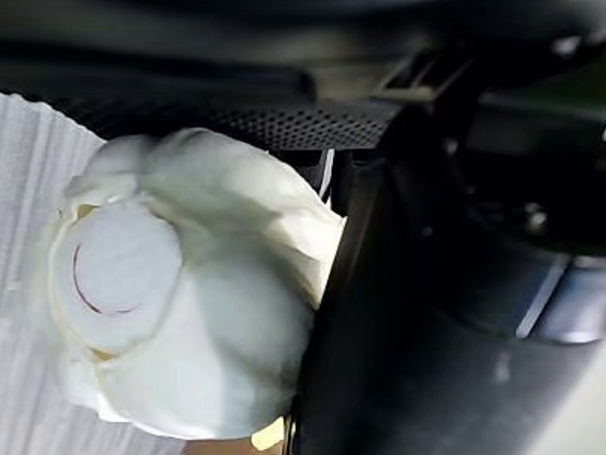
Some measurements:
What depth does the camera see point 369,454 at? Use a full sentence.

Point 369,454 has a depth from the camera of 2.5 in.

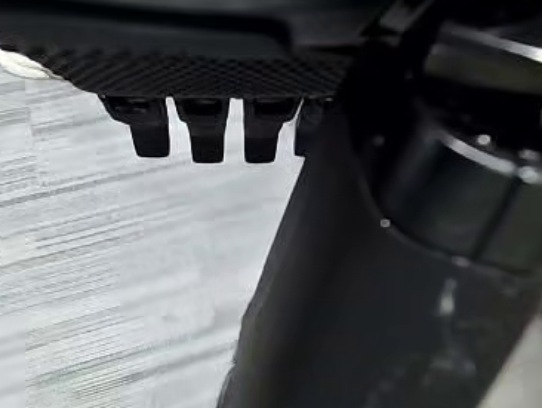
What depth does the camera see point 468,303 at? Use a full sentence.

Point 468,303 has a depth from the camera of 2.2 in.

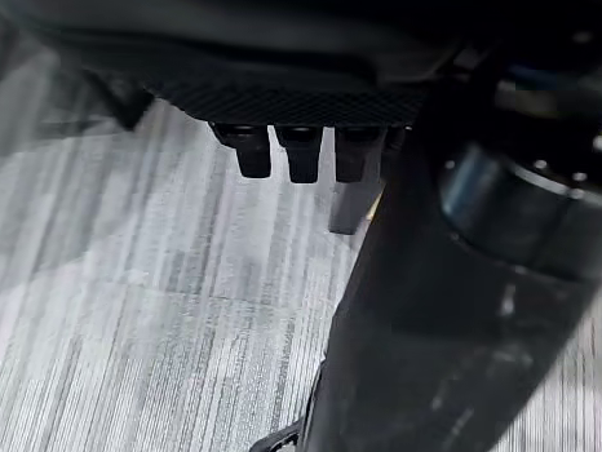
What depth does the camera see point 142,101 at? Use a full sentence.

Point 142,101 has a depth from the camera of 25.7 in.

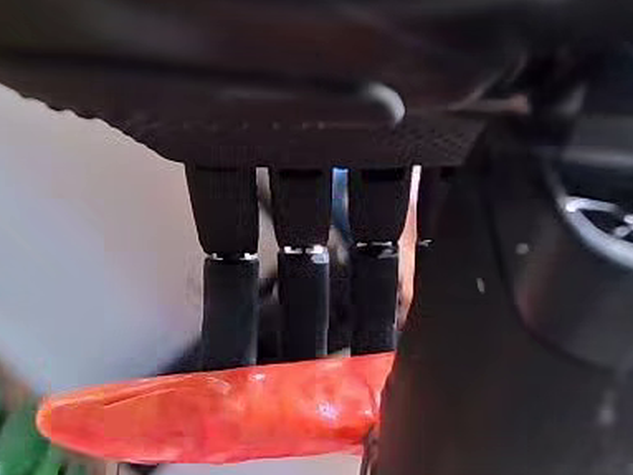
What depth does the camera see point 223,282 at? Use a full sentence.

Point 223,282 has a depth from the camera of 5.8 in.

